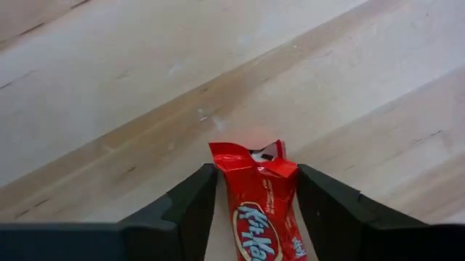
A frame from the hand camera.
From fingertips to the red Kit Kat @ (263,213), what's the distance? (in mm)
18

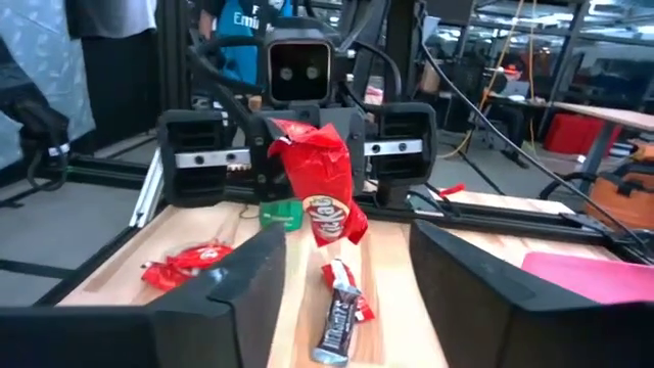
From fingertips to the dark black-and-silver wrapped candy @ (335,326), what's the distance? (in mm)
240

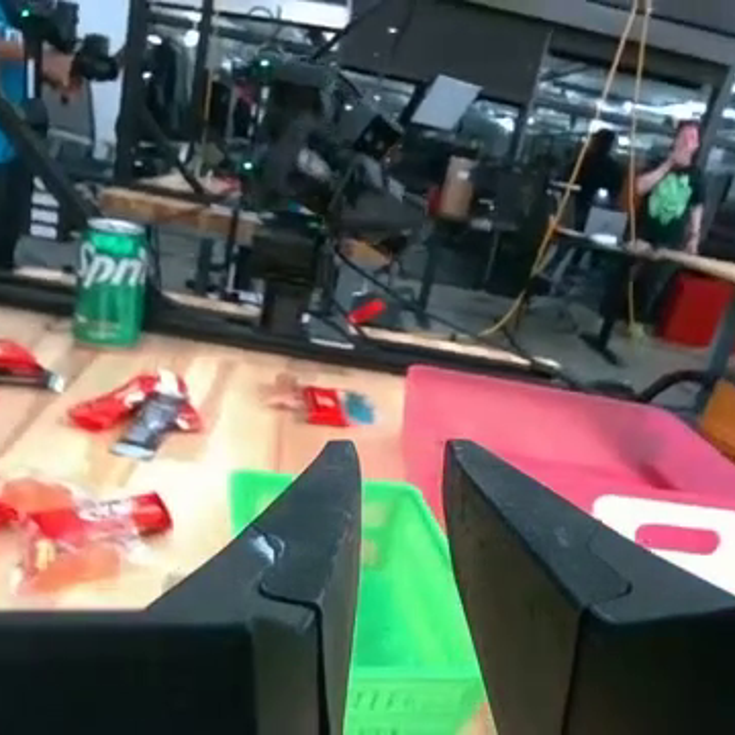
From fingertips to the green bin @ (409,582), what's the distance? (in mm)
280

